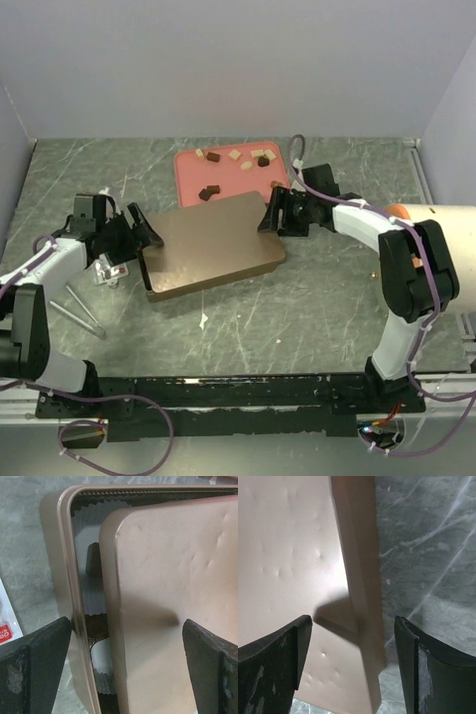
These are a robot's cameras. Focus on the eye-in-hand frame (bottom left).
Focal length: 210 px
Right now, the lid located at (223,575) is 8.5 cm from the gripper tips.
